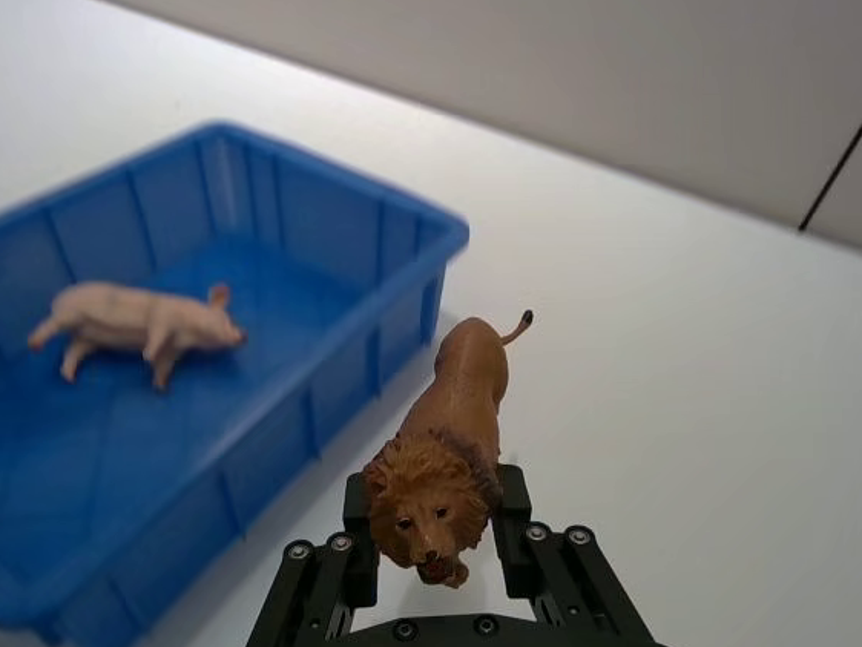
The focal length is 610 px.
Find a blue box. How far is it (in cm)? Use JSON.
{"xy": [342, 175], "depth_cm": 33.0}
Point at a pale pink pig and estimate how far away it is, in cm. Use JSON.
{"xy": [137, 318], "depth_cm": 29.0}
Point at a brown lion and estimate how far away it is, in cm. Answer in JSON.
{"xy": [444, 430], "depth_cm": 15.7}
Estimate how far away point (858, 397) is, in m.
0.334
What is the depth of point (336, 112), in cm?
54.3
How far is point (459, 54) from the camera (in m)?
0.531
